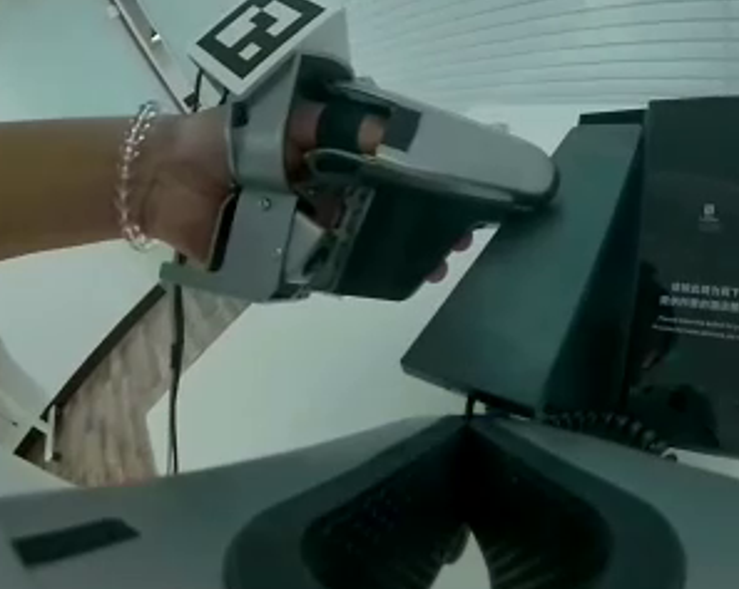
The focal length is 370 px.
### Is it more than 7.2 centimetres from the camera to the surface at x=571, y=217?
yes

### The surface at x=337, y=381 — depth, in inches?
around 12.2 inches

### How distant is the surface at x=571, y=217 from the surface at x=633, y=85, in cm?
around 36.6 centimetres

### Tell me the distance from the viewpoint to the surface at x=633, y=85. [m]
around 0.334 metres

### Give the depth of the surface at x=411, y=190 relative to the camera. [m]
around 0.177 metres

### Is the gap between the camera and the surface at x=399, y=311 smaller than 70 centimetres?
yes

